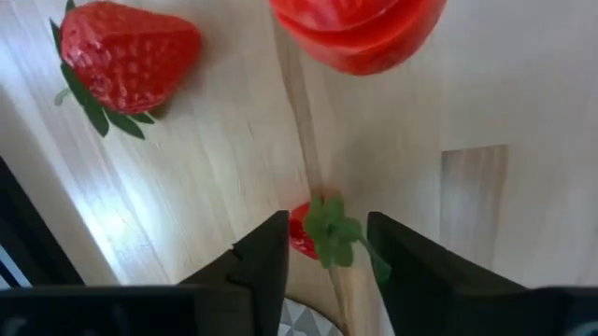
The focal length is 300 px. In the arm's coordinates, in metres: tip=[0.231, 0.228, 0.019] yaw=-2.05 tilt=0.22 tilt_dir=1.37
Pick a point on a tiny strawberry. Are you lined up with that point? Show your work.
Tiny strawberry: at (304, 232)
Spot straight below the gripper: (329, 223)
Error right in the picture ≈ -0.009 m
Error up in the picture ≈ -0.002 m
Picture right, in the arm's axes = (cos(yaw), sin(yaw)) = (cos(-2.05), sin(-2.05)) = (-0.461, -0.887)
Picture up, in the arm's axes = (-sin(yaw), cos(yaw)) = (0.887, -0.461)
Move = error right × picture right + error up × picture up = -0.009 × (-0.461, -0.887) + (-0.002) × (0.887, -0.461) = (0.002, 0.009) m
Target = tip + move = (0.231, 0.228) + (0.002, 0.009) = (0.233, 0.237) m
Length of the move = √(0.002² + 0.009²) = 0.009 m
Lined up (within 0.02 m)? 0.009 < 0.02, so yes
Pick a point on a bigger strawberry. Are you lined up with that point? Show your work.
Bigger strawberry: at (126, 57)
Spot straight below the gripper: (329, 223)
Error right in the picture ≈ -0.055 m
Error up in the picture ≈ 0.057 m
Picture right, in the arm's axes = (cos(yaw), sin(yaw)) = (cos(-2.05), sin(-2.05)) = (-0.461, -0.887)
Picture up, in the arm's axes = (-sin(yaw), cos(yaw)) = (0.887, -0.461)
Move = error right × picture right + error up × picture up = -0.055 × (-0.461, -0.887) + 0.057 × (0.887, -0.461) = (0.076, 0.023) m
Target = tip + move = (0.231, 0.228) + (0.076, 0.023) = (0.307, 0.251) m
Length of the move = √(0.076² + 0.023²) = 0.079 m
Lined up (within 0.02 m)? 0.079 ≥ 0.02, so no
